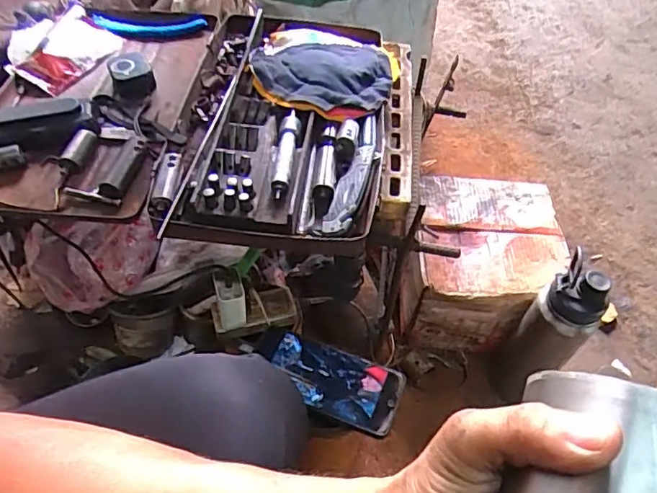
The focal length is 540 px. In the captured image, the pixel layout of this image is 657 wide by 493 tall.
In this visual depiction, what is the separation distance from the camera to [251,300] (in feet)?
2.13

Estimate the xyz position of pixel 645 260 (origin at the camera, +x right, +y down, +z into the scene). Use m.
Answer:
(0.596, 0.027, 0.993)

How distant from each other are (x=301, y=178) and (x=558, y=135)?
89.2 cm

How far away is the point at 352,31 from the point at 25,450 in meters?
0.60

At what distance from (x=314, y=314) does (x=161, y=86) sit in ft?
1.11

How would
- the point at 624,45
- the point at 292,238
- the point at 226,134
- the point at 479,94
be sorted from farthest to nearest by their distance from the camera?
1. the point at 624,45
2. the point at 479,94
3. the point at 226,134
4. the point at 292,238

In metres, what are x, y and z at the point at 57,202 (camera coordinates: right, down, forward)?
(-0.260, -0.043, 0.532)

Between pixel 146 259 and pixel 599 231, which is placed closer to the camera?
pixel 146 259

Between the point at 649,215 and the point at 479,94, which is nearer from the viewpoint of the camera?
the point at 649,215

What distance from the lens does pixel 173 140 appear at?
55.9 cm

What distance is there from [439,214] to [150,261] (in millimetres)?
431

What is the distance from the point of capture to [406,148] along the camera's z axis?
0.60 metres

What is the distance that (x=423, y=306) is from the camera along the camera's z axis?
752 millimetres

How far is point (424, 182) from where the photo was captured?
833mm

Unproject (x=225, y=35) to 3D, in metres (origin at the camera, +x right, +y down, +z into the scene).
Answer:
(-0.134, -0.274, 0.711)

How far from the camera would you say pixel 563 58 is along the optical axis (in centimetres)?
138.9

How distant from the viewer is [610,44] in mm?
1435

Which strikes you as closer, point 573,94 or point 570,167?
point 570,167

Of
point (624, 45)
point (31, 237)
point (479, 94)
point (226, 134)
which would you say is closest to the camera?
point (226, 134)

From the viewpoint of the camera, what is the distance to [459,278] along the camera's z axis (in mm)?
739

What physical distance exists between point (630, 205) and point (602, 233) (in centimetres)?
11.2

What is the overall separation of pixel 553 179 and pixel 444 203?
425mm

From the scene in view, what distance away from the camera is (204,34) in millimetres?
708
